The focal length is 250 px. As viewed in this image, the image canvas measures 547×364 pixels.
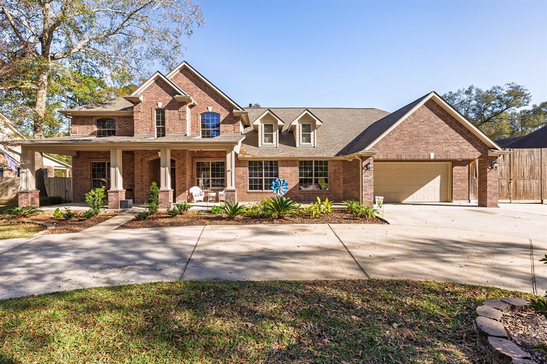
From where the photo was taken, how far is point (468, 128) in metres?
13.4

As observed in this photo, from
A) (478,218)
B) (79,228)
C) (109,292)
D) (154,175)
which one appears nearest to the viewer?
(109,292)

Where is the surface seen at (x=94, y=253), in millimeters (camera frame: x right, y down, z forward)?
(-4324, 1721, 6055)

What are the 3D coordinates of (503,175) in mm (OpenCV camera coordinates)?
(14782, -394, 16094)

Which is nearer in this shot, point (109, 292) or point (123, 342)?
point (123, 342)

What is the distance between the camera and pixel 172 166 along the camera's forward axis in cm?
1583

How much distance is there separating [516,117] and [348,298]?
5441cm

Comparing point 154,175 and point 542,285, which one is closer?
point 542,285

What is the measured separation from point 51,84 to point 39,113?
222 centimetres

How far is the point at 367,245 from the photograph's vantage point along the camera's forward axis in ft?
21.6

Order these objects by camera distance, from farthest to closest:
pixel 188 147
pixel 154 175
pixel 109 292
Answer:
pixel 154 175 > pixel 188 147 > pixel 109 292

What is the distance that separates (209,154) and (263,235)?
985 cm

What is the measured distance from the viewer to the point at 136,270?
4938 millimetres

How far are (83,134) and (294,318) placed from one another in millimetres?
18447

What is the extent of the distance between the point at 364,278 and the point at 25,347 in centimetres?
457

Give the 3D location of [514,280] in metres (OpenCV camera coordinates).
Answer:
(4.22, 1.72, 4.39)

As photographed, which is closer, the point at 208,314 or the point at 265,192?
the point at 208,314

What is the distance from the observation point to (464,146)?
1340 centimetres

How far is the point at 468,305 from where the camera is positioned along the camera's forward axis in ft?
11.4

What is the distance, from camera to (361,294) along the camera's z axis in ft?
12.2

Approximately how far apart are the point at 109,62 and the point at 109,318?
2353 cm

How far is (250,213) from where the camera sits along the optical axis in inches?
418

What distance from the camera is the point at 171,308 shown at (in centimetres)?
335
